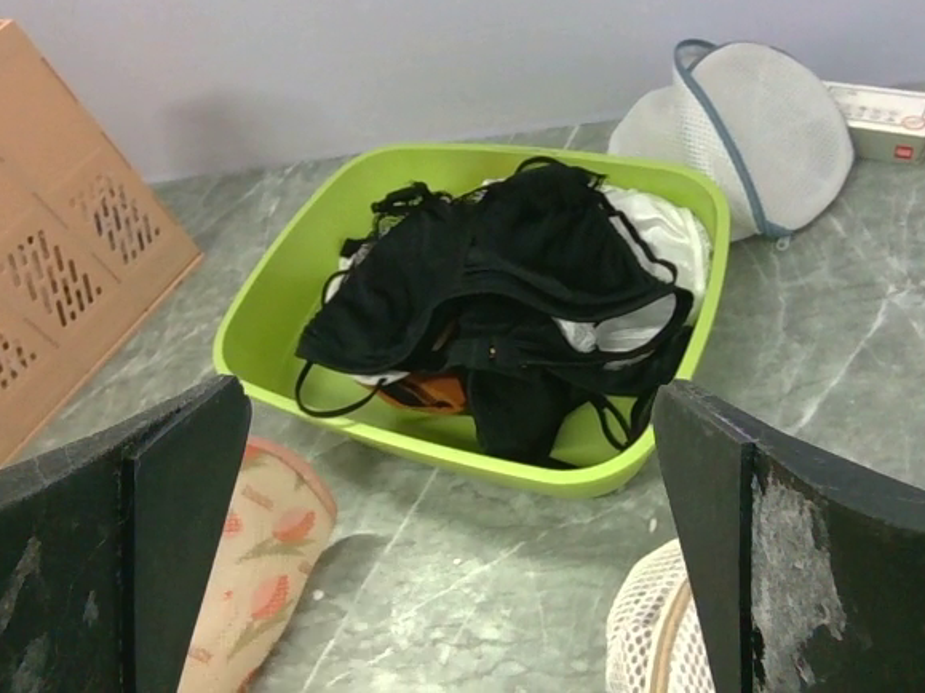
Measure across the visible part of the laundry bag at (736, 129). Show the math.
Physical span ≈ 16.0 cm
Edges: (673, 85), (832, 197)
Span in pixels = √((832 - 673)² + (197 - 85)²) = 194 px
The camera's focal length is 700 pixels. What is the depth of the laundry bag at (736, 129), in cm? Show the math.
Distance from the camera = focal length · physical span / span in pixels = 700 · 16.0 / 194 = 57.7 cm
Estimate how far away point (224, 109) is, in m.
0.775
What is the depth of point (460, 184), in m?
0.632
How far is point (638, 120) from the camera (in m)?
0.603
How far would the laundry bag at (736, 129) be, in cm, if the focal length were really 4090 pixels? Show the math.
Distance from the camera = focal length · physical span / span in pixels = 4090 · 16.0 / 194 = 337.3 cm
